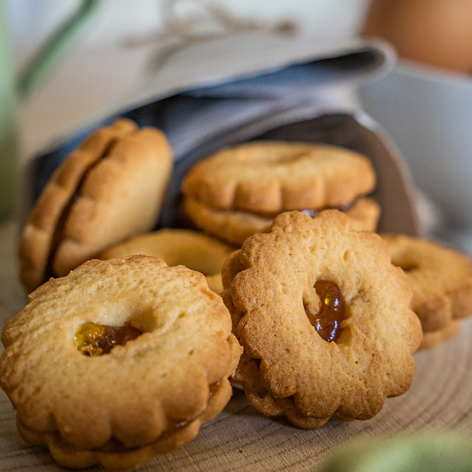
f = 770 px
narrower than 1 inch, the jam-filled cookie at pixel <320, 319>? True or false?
False.
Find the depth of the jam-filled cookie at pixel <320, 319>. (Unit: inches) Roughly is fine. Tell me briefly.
The distance from the camera to the jam-filled cookie at pixel <320, 319> is 8 inches.
